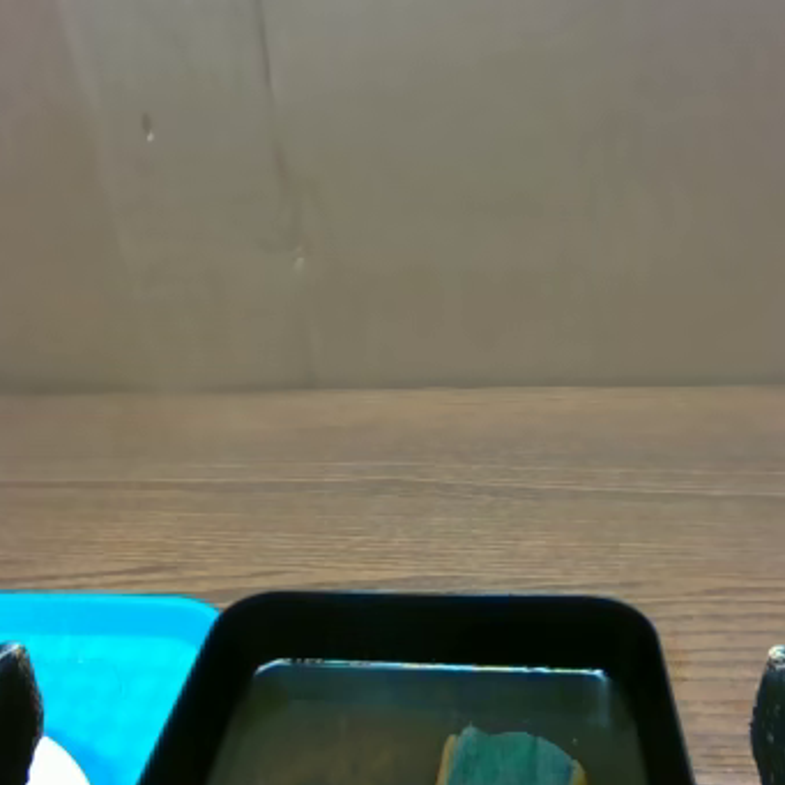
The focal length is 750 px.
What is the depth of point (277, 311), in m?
0.617
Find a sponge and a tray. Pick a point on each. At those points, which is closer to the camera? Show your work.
Sponge: at (514, 783), depth ≈ 25.2 cm
Tray: at (109, 643), depth ≈ 37.2 cm
Depths: 25.2 < 37.2
Closer: sponge
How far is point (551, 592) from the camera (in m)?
0.387
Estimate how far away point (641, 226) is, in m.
0.543
